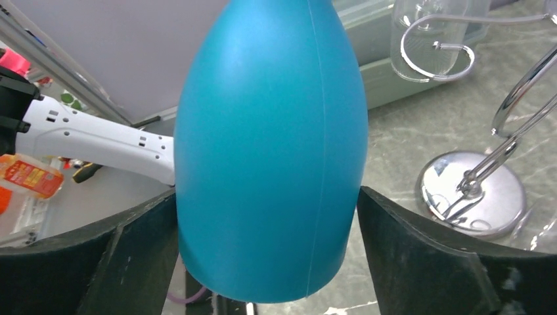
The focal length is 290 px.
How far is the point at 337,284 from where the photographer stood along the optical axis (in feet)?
1.43

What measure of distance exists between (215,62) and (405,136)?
19.78 inches

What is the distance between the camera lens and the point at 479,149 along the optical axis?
1.574 ft

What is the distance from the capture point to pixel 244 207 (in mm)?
94

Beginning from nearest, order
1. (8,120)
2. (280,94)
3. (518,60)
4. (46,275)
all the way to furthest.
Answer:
(46,275), (280,94), (8,120), (518,60)

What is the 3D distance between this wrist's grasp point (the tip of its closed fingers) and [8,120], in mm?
342

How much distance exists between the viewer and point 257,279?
0.10m

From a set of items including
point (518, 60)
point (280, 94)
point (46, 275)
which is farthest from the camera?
point (518, 60)

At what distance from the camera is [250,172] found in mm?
91

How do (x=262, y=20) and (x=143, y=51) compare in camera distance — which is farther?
(x=143, y=51)

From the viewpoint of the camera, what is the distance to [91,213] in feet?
2.10

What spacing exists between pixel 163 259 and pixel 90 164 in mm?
713

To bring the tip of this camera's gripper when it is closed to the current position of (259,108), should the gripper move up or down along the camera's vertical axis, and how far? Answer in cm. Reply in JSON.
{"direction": "up", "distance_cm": 3.3}

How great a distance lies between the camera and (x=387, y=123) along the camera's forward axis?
0.55 metres

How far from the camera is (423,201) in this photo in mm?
461

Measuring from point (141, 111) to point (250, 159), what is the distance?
2.500ft

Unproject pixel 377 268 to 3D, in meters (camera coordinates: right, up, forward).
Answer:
(0.038, -0.046, 0.116)

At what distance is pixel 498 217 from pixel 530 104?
9.27 inches

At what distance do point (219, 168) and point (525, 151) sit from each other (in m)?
0.55

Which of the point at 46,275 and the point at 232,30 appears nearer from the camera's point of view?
the point at 46,275

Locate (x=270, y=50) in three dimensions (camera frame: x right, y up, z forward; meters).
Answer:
(-0.004, 0.033, 0.088)

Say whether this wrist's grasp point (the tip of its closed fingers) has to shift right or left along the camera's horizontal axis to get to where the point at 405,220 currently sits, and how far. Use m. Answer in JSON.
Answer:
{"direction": "right", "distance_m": 0.047}

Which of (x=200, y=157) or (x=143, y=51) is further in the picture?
(x=143, y=51)

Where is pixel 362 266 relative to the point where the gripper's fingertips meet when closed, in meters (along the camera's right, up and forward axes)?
(0.128, -0.152, 0.288)

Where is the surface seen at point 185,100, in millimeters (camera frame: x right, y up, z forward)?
(-35, 20, 101)

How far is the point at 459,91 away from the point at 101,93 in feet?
2.59

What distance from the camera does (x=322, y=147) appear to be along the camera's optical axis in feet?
0.31
